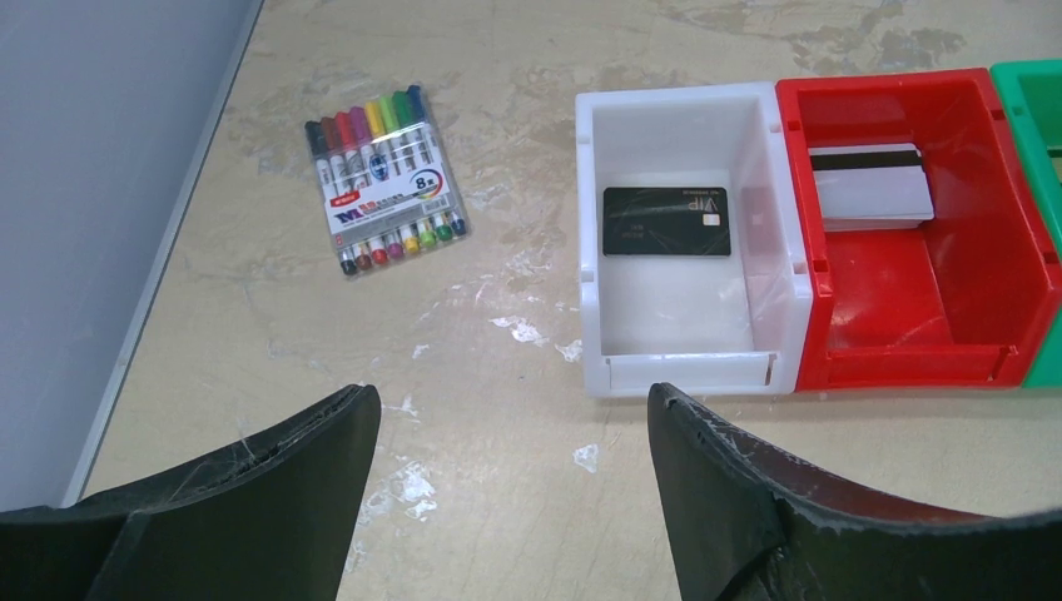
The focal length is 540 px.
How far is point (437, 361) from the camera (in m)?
0.37
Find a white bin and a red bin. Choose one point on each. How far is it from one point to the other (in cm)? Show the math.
White bin: at (695, 319), depth: about 35.7 cm
Red bin: at (938, 293), depth: about 34.3 cm
Gap in the image plane: about 15.5 cm
Depth gap = 35.7 - 34.3 = 1.4 cm
Total distance = sqrt(gap in the image plane^2 + depth gap^2) = sqrt(15.5^2 + 1.4^2) = 15.6 cm
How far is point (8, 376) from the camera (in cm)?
35.5
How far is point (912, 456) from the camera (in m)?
0.32
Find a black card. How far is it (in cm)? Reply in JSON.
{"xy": [661, 219], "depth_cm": 37.8}
